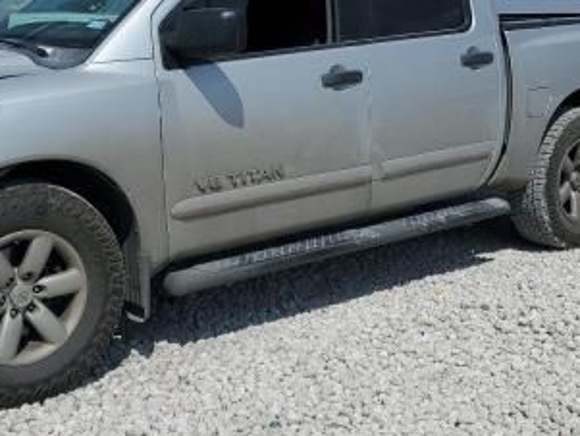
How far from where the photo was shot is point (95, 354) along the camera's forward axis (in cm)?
362

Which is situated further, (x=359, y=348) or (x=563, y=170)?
(x=563, y=170)

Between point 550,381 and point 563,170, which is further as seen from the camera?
point 563,170

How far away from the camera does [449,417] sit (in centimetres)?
354

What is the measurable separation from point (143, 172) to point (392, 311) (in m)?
1.65

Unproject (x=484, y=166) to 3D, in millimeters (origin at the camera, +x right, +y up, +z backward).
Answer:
(1063, 288, -5105)

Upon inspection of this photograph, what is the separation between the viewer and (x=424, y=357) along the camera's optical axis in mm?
4098

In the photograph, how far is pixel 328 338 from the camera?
429 cm

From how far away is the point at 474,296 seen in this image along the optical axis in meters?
4.93

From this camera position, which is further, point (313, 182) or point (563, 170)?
point (563, 170)

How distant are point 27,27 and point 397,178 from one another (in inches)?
77.6

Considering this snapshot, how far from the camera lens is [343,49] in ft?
14.2

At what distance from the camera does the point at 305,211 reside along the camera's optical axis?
14.0ft

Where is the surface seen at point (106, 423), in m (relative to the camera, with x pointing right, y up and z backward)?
(-0.69, -0.78, -3.41)

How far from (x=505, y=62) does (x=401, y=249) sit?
1358 millimetres

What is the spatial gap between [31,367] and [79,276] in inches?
15.4

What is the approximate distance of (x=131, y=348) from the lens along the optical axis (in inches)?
162

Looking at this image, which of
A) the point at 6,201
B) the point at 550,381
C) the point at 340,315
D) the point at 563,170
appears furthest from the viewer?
the point at 563,170

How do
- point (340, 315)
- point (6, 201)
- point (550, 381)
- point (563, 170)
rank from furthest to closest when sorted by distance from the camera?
1. point (563, 170)
2. point (340, 315)
3. point (550, 381)
4. point (6, 201)

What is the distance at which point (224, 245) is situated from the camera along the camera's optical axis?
4.04 metres

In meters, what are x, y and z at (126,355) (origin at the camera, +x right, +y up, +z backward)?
(-0.74, -0.62, -4.02)

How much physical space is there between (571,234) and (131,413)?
3.29 metres

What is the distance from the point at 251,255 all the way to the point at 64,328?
950mm
